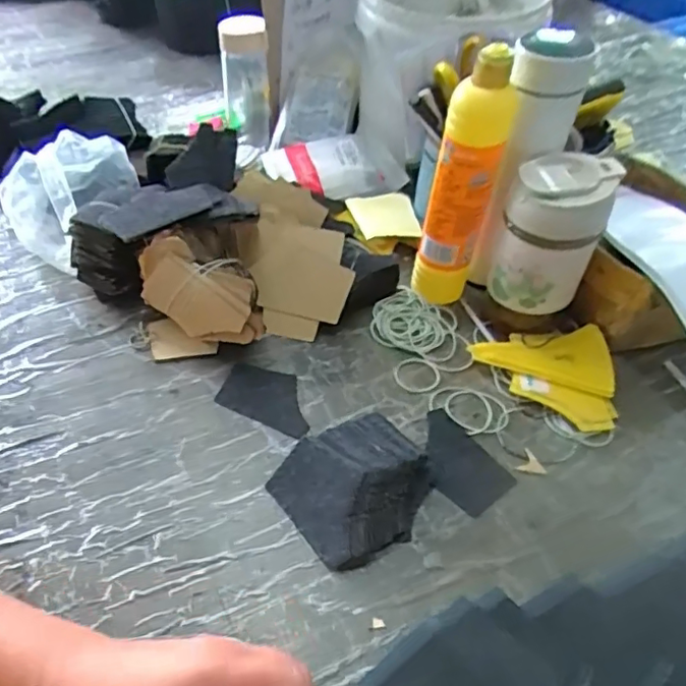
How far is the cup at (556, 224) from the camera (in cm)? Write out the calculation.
Endpoints: (578, 153), (520, 314)
True size ≈ 15.6 cm
Size in the image = √((578 − 520)² + (314 − 153)²) = 171 px
Focal length ≈ 590 px
Distance from the camera = focal length × true size / size in the image = 590 × 15.6 / 171 = 53.8 cm
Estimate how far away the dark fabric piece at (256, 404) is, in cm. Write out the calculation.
Endpoints: (219, 389), (309, 429)
True size ≈ 9.2 cm
Size in the image = √((309 − 219)² + (429 − 389)²) = 98 px
Distance from the camera = focal length × true size / size in the image = 590 × 9.2 / 98 = 55.4 cm
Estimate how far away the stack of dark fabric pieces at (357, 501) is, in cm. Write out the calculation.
Endpoints: (299, 532), (414, 444)
True size ≈ 11.4 cm
Size in the image = √((414 − 299)² + (532 − 444)²) = 145 px
Distance from the camera = focal length × true size / size in the image = 590 × 11.4 / 145 = 46.4 cm
